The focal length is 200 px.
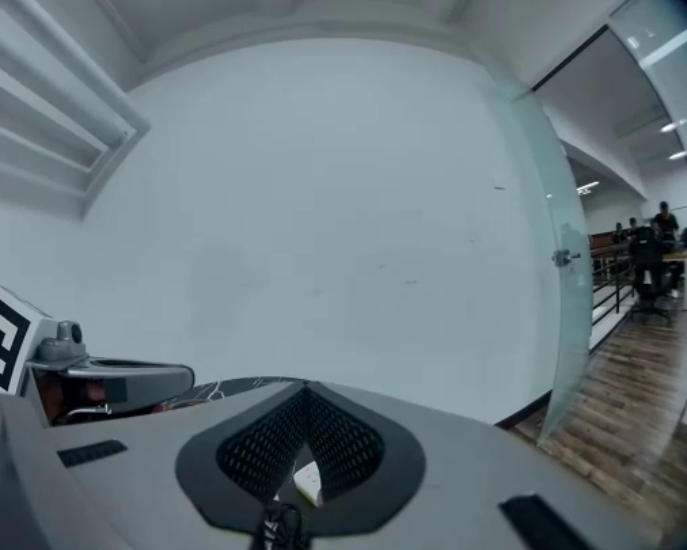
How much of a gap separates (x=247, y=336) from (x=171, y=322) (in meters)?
0.328

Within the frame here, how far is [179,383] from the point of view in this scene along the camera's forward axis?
0.119m

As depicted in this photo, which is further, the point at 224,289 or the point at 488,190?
the point at 488,190

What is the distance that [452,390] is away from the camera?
0.841 meters

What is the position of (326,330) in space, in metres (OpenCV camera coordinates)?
(-0.060, 0.207, 0.740)

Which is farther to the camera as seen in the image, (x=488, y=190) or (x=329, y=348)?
(x=488, y=190)

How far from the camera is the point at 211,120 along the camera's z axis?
27.39 inches

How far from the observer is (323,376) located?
0.724 meters

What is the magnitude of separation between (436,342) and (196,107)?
156.6 centimetres

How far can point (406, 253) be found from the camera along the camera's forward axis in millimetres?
823

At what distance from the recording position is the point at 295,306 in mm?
724

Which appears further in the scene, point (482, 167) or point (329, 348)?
point (482, 167)

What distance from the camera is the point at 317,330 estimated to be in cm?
73.3

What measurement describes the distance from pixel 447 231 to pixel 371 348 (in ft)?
1.953

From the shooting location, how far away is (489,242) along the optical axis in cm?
91.0

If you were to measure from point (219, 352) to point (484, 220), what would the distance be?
130.4cm

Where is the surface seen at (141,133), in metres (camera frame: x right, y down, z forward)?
(-0.962, -0.727, 0.600)
